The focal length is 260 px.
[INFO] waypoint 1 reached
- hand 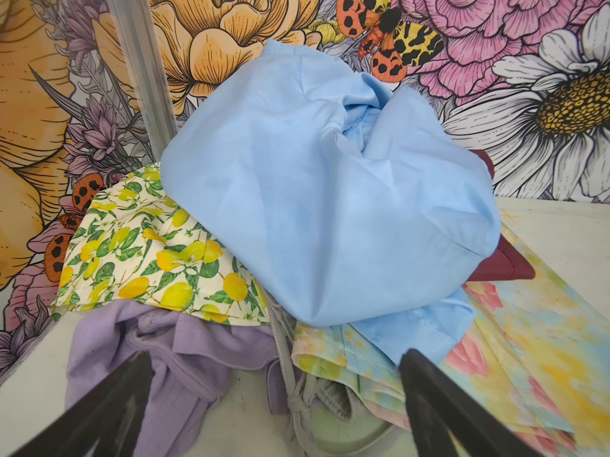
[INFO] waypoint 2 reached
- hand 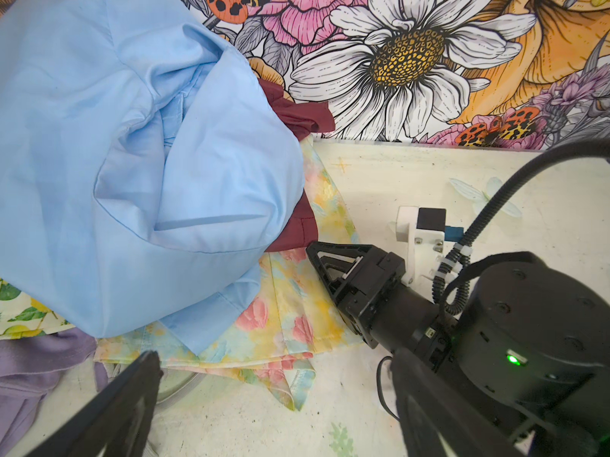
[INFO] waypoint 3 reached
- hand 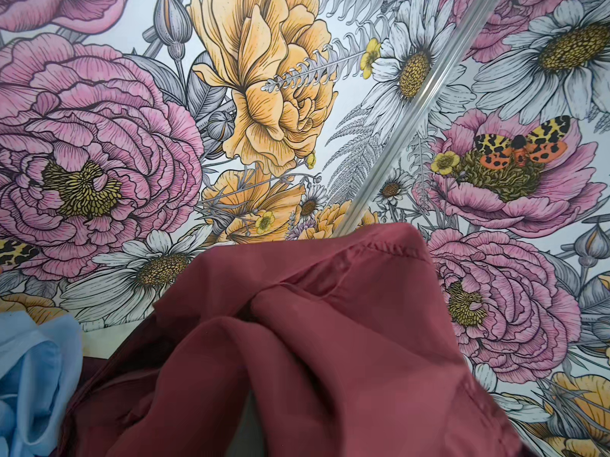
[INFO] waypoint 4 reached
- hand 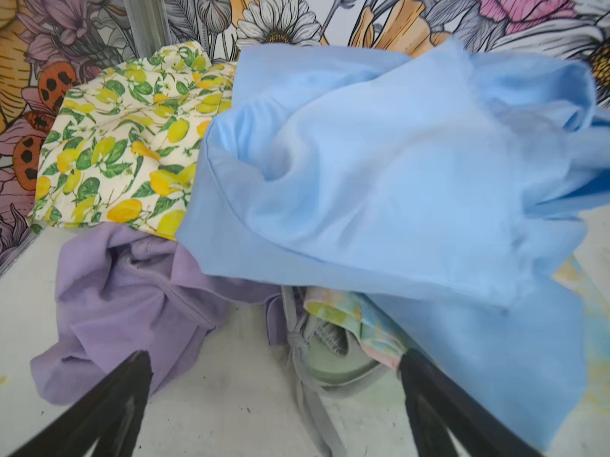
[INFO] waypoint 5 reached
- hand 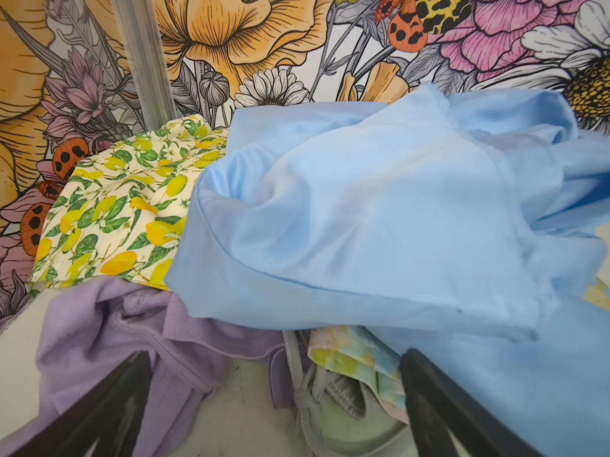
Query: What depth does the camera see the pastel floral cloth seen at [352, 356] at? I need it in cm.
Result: Roughly 14.1cm.
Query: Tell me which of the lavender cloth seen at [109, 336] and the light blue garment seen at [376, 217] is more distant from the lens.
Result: The lavender cloth.
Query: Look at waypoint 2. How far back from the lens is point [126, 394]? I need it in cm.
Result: Roughly 6.6cm.
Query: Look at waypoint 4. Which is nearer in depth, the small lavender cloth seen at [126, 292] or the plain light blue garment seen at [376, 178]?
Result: The plain light blue garment.
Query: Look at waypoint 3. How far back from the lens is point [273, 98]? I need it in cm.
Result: Roughly 46.4cm.
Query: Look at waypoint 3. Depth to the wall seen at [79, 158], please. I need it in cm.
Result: Roughly 32.3cm.
